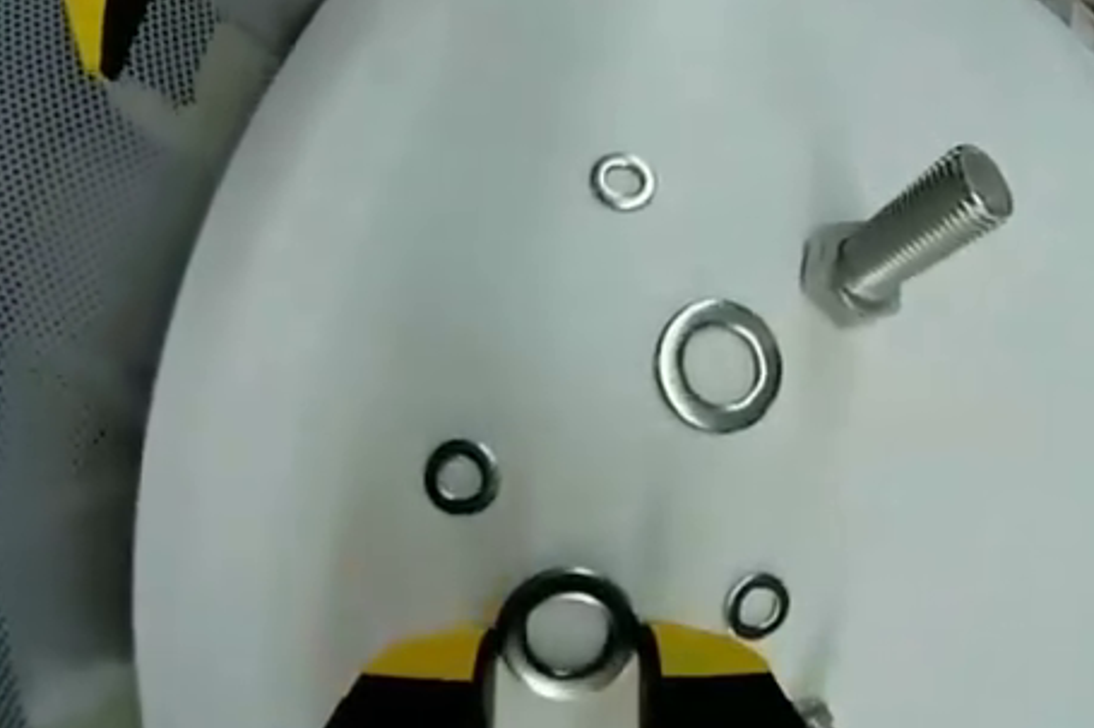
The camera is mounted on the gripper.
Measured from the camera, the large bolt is 111 mm away.
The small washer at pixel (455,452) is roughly 19 mm across.
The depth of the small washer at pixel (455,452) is 128 mm.
